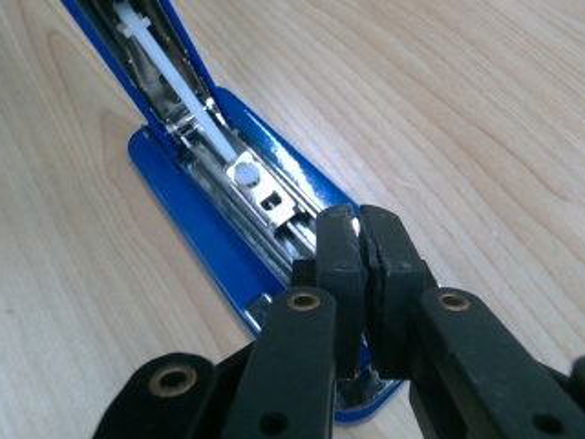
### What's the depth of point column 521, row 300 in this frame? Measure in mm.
It's about 135 millimetres away.

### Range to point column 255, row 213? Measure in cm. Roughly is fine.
Estimated at 15 centimetres.

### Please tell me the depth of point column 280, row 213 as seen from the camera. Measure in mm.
145 millimetres, roughly.

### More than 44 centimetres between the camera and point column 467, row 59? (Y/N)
N

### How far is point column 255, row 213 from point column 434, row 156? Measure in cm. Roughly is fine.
8 centimetres

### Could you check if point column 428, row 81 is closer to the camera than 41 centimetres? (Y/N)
Y

